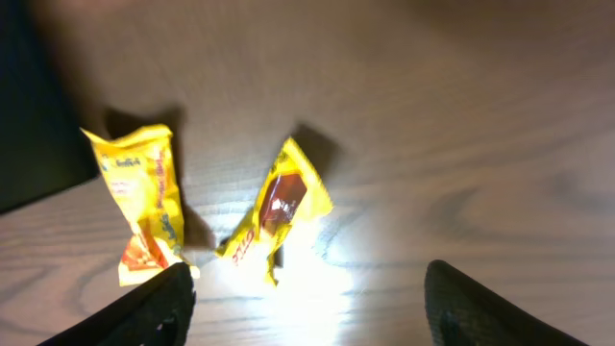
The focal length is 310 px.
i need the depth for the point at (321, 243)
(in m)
0.238m.
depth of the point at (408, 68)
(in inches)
7.8in.
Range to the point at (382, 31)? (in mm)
195mm.
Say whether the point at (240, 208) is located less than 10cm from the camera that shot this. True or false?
False.
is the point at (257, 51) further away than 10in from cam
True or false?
False.
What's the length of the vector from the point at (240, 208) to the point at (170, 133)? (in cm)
7.4cm.
